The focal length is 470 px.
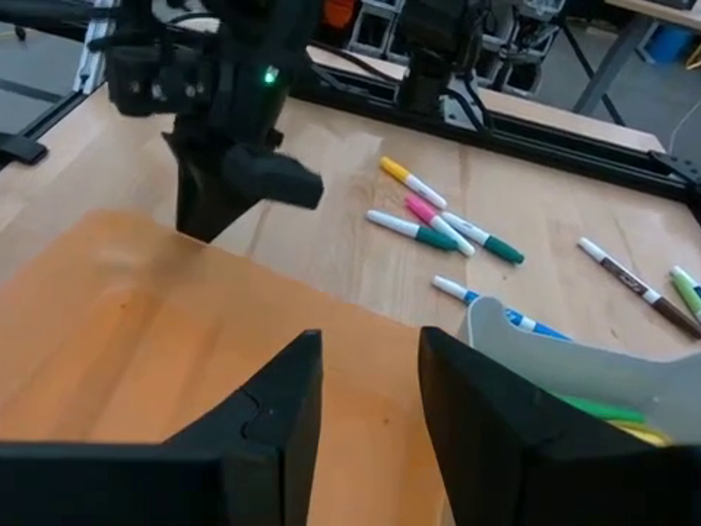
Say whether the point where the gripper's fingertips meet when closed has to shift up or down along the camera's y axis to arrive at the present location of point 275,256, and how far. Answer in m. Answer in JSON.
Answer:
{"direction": "up", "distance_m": 0.024}

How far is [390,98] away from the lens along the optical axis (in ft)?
1.999

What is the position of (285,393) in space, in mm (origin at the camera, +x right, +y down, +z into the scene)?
(-10, 20, 71)

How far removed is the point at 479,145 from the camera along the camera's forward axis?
59.4 cm

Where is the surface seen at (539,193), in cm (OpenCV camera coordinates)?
(21.6, -7.9, 55.5)

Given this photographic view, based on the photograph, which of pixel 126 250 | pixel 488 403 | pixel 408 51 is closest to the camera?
pixel 488 403

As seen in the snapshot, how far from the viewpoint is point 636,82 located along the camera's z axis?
10.890ft

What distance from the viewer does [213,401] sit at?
29.4 centimetres

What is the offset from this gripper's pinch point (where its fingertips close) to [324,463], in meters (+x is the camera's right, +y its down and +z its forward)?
(-0.019, 0.103, 0.174)

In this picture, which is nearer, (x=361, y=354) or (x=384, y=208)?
(x=361, y=354)

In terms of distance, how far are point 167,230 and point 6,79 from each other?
208.5 centimetres

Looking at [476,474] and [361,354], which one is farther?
[361,354]

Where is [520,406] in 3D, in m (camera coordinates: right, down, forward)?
(0.024, 0.021, 0.069)

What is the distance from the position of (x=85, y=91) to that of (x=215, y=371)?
1.222 feet

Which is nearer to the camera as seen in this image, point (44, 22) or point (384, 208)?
point (384, 208)

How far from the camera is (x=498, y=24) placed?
1.991 meters

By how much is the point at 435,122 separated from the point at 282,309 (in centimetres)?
34.7

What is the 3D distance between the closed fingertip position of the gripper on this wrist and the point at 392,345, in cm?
24.8

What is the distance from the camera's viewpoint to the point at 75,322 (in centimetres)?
30.6

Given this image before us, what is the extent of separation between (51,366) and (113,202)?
0.160m

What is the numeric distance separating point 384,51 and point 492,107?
1.663m

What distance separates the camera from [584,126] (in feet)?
2.270

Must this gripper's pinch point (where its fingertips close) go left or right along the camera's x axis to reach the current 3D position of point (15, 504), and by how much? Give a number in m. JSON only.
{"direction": "left", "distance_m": 0.029}

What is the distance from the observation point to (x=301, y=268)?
1.281 feet

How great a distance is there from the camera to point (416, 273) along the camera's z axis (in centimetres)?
41.7

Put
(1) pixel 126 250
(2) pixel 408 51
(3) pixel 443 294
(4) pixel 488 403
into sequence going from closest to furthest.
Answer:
(4) pixel 488 403 → (1) pixel 126 250 → (3) pixel 443 294 → (2) pixel 408 51

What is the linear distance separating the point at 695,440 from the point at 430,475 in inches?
7.40
